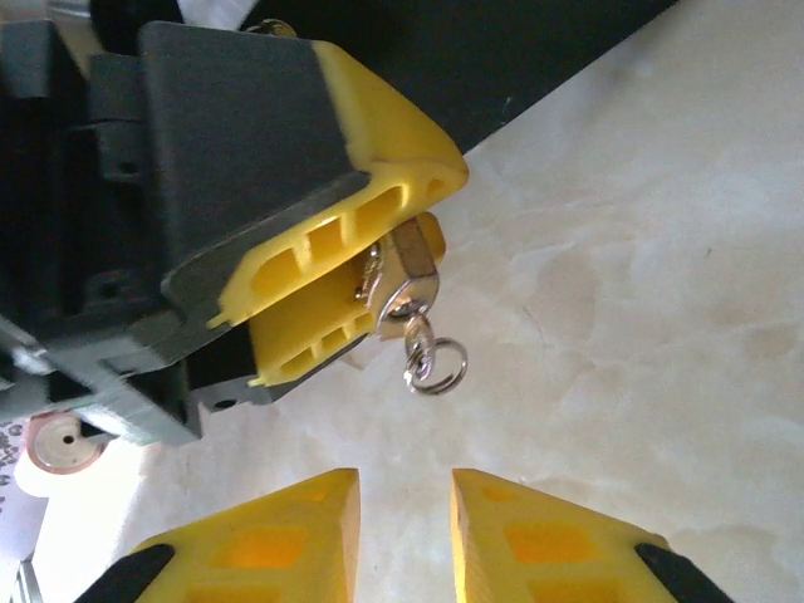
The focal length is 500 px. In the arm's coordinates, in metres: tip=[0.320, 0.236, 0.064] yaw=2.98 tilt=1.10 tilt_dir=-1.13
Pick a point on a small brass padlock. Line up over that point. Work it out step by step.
Small brass padlock: pixel (413, 258)
Spot straight below the gripper: (555, 494)
Error right in the image ≈ 0.005 m (measured in the arm's xy plane; from this camera angle, the point appears left of the landing spot)
Error up in the image ≈ 0.047 m
Image right, in the arm's axes = (cos(yaw), sin(yaw)) = (cos(2.98), sin(2.98)) = (-0.987, 0.161)
Image up, in the arm's axes = (-sin(yaw), cos(yaw)) = (-0.161, -0.987)
Move = error right × image right + error up × image up = 0.005 × (-0.987, 0.161) + 0.047 × (-0.161, -0.987) = (-0.013, -0.046) m
Target = tip + move = (0.320, 0.236) + (-0.013, -0.046) = (0.307, 0.190) m
Length of the move = √((-0.013)² + (-0.046)²) = 0.048 m
Lined up before the move (within 0.02 m)? 0.048 ≥ 0.02, so no
